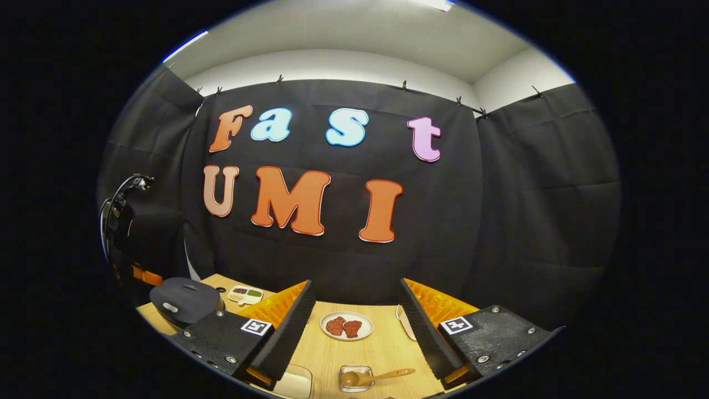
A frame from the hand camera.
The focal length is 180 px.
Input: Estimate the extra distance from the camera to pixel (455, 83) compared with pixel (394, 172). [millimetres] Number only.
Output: 504
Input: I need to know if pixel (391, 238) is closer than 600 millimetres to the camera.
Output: nope
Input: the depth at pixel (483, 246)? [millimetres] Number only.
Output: 737
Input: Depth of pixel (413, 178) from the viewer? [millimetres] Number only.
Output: 778
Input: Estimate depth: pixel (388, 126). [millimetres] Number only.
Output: 782
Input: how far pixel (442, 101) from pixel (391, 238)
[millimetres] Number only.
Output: 961
